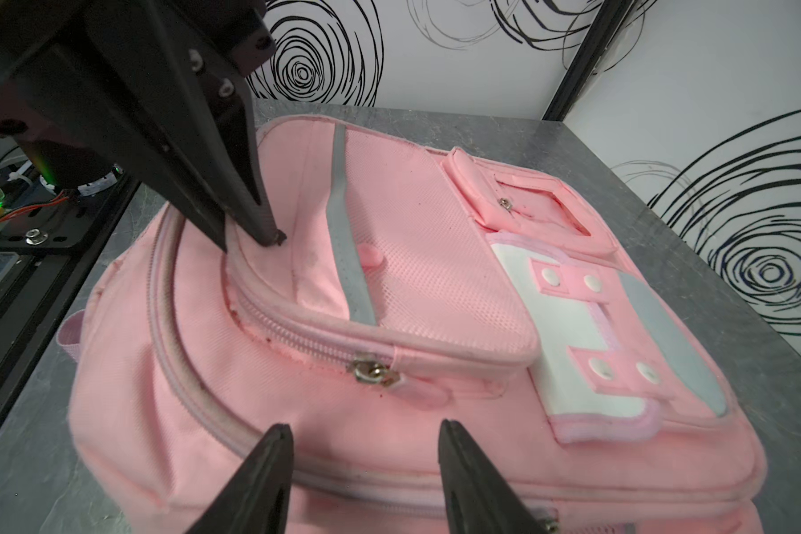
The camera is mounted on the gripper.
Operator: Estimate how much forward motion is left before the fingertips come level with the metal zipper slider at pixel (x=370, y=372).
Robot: about 14 mm
